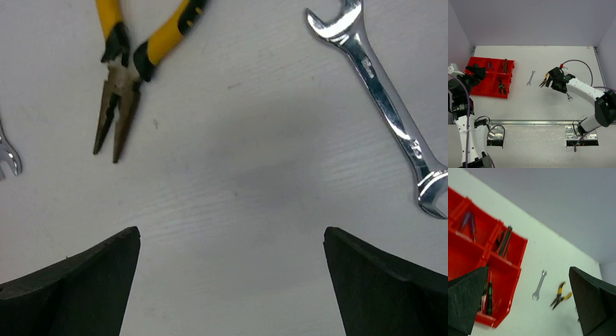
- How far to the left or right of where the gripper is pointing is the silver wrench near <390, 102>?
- Right 10.3 cm
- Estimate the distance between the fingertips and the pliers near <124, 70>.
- 13.7 cm
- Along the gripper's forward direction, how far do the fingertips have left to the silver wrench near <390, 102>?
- 9.0 cm
